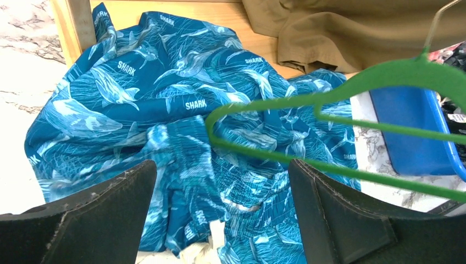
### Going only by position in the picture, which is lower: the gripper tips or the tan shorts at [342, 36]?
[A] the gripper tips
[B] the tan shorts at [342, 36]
A

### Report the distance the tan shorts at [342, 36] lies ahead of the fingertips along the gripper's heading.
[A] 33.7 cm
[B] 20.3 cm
A

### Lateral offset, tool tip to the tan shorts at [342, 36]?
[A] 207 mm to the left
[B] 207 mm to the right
B

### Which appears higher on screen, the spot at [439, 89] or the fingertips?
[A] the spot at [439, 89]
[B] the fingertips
A

